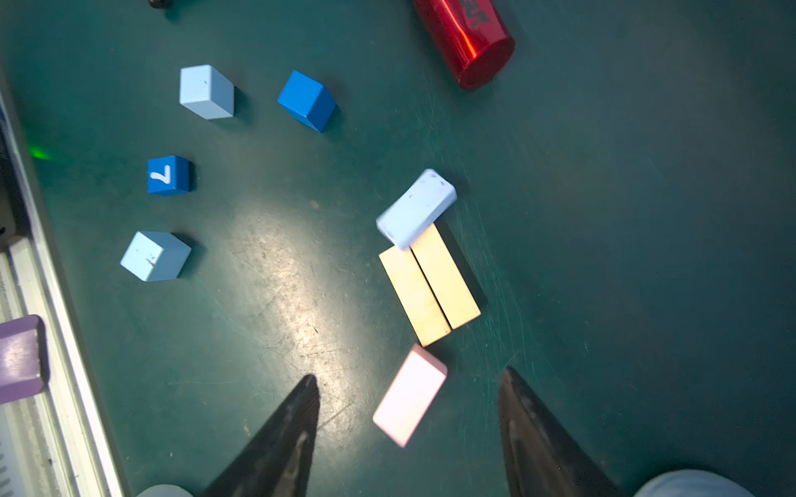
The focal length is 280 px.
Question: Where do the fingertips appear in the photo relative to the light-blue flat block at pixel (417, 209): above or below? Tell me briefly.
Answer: The fingertips appear below the light-blue flat block at pixel (417, 209) in the photo.

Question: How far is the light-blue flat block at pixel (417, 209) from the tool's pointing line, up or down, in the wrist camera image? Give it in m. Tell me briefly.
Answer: Approximately 0.004 meters up.

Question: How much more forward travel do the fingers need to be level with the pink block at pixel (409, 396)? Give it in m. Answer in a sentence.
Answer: That'd be 0.066 meters.

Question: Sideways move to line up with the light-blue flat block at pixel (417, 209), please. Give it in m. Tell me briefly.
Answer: Should be 0.016 meters right.

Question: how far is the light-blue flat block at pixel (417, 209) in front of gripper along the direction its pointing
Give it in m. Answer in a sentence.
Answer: I'd say 0.136 meters.

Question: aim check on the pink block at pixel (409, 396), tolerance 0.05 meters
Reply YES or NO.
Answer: NO

